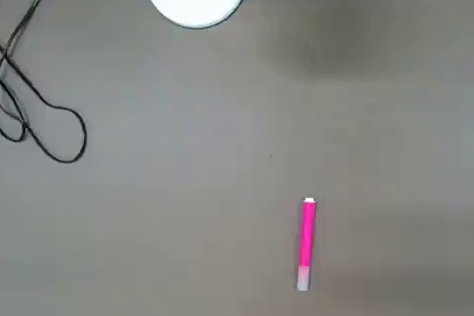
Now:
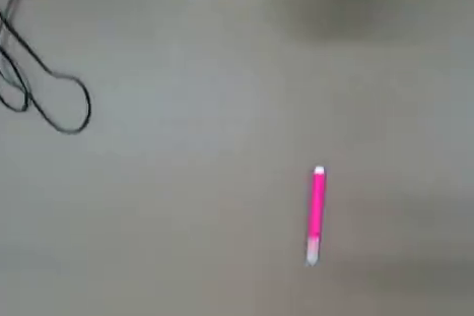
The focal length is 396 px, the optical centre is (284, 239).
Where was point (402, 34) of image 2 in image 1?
[388, 70]
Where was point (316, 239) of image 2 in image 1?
[306, 268]
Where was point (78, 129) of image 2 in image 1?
[74, 158]
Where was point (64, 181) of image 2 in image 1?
[59, 209]
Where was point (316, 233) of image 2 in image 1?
[306, 262]
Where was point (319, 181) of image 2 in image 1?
[309, 212]
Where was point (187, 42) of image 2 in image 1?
[181, 76]
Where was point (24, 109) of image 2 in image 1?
[22, 139]
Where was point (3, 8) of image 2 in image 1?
[4, 45]
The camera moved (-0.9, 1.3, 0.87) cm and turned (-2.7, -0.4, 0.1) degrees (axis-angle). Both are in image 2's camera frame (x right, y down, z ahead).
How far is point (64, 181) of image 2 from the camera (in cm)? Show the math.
Same point in image 1: (59, 209)
Lens distortion: small
With the camera's turn undone = (59, 209) rotated by (2.7, 0.4, -0.1) degrees = (62, 191)
Disparity in y = 191 − 181 = 10 px
Pixels from centre = 191 − 239 = -48 px
Depth = (focal length × move down − pixels from centre × move ahead) ÷ disparity = (396 × 1.3 − (-48) × 0.87) ÷ 10 = (514.8 − (-41.76)) ÷ 10 = 556.56 ÷ 10 = 55.7 cm
